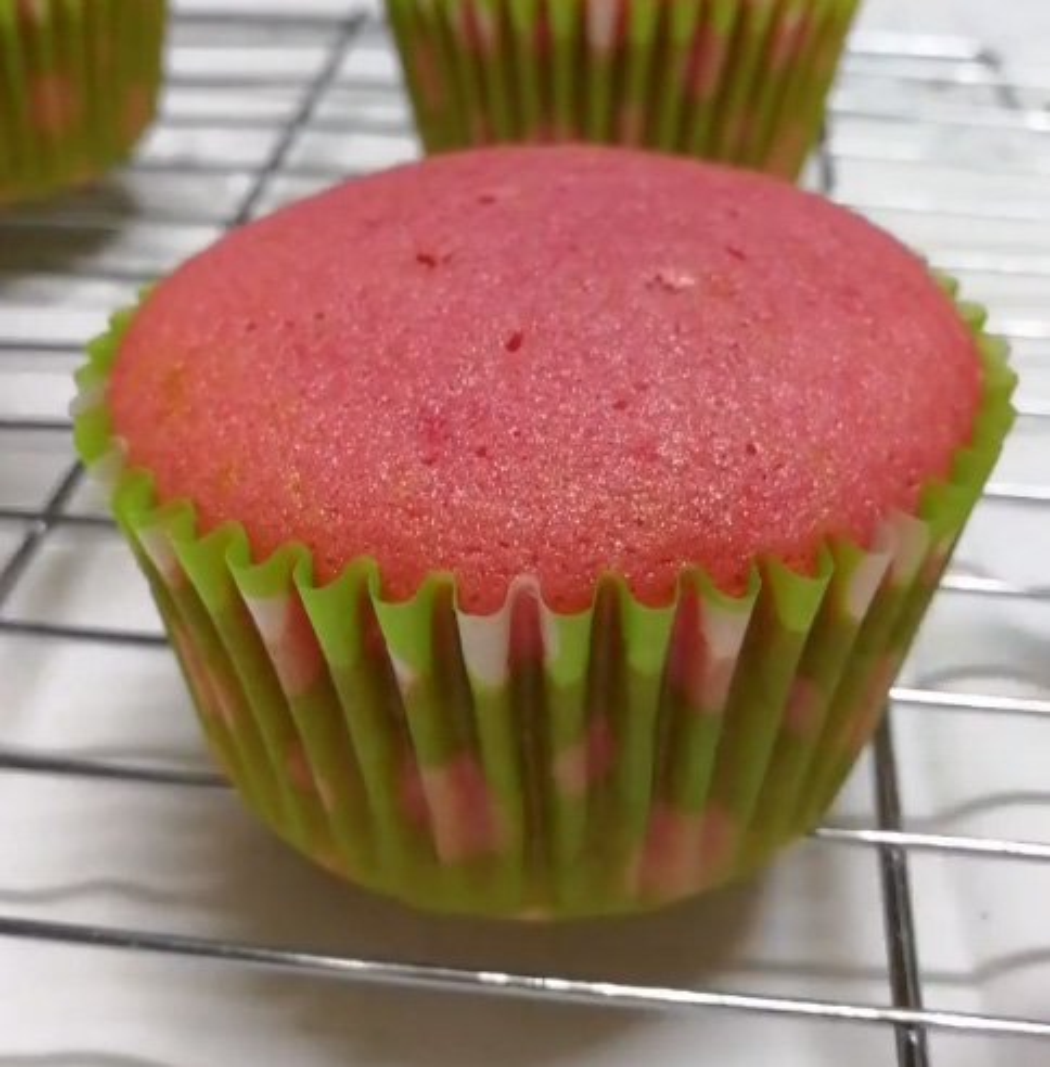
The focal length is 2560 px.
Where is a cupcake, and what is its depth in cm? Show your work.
Location: (545, 512)
Edges: (135, 551), (994, 460)
Apparent span = sqrt((994 - 135)^2 + (551 - 460)^2) = 864 px
Physical span: about 6.6 cm
Distance = focal length * physical span / apparent span = 2560 * 6.6 / 864 = 19.6 cm
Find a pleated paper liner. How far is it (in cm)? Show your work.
Location: (539, 697)
Edges: (194, 697), (884, 703)
Apparent span = sqrt((884 - 194)^2 + (703 - 697)^2) = 690 px
Physical span: about 5.2 cm
Distance = focal length * physical span / apparent span = 2560 * 5.2 / 690 = 19.3 cm
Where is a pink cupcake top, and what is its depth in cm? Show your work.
Location: (547, 376)
Edges: (111, 389), (977, 369)
Apparent span = sqrt((977 - 111)^2 + (389 - 369)^2) = 866 px
Physical span: about 6.7 cm
Distance = focal length * physical span / apparent span = 2560 * 6.7 / 866 = 19.8 cm
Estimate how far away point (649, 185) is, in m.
0.219
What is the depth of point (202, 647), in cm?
20.0
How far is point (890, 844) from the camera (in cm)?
21.3
